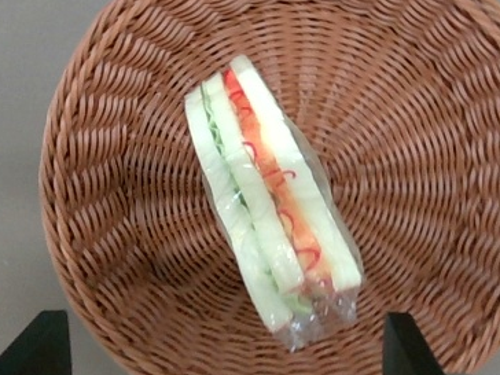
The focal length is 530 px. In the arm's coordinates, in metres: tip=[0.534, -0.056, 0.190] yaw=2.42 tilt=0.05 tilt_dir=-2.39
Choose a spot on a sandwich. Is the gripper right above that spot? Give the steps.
Sandwich: at (268, 208)
Where the gripper would land: (241, 247)
Error right in the picture ~ 0.012 m
Error up in the picture ~ 0.016 m
Picture right, in the arm's axes = (cos(yaw), sin(yaw)) = (cos(2.42), sin(2.42)) = (-0.751, 0.661)
Picture up, in the arm's axes = (-sin(yaw), cos(yaw)) = (-0.661, -0.751)
Move = error right * picture right + error up * picture up = 0.012 * (-0.751, 0.661) + 0.016 * (-0.661, -0.751) = (-0.020, -0.004) m
Goal = tip + move = (0.534, -0.056) + (-0.020, -0.004) = (0.514, -0.060) m
Length of the move = sqrt((-0.020)**2 + (-0.004)**2) = 0.02040 m
Lined up (within 0.02 m)? 0.02040 >= 0.02, so no
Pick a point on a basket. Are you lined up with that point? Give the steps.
Basket: at (418, 157)
Where the gripper would land: (241, 247)
Error right in the picture ~ 0.107 m
Error up in the picture ~ 0.027 m
Picture right, in the arm's axes = (cos(yaw), sin(yaw)) = (cos(2.42), sin(2.42)) = (-0.751, 0.661)
Picture up, in the arm's axes = (-sin(yaw), cos(yaw)) = (-0.661, -0.751)
Move = error right * picture right + error up * picture up = 0.107 * (-0.751, 0.661) + 0.027 * (-0.661, -0.751) = (-0.098, 0.050) m
Goal = tip + move = (0.534, -0.056) + (-0.098, 0.050) = (0.436, -0.006) m
Length of the move = sqrt((-0.098)**2 + 0.050**2) = 0.110 m
Lined up (within 0.02 m)? 0.110 >= 0.02, so no
